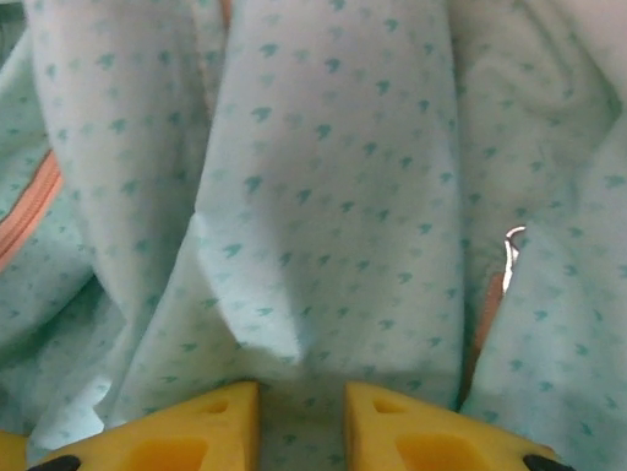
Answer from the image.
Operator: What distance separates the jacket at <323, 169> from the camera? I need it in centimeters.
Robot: 8.4cm
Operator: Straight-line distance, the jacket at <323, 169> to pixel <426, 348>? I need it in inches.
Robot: 1.6in
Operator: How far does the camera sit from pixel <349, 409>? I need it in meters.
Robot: 0.084m
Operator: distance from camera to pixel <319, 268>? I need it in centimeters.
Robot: 8.9cm
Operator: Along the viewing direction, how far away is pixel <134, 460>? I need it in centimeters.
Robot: 6.6cm
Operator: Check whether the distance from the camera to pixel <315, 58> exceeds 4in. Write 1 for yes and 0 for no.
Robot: 0
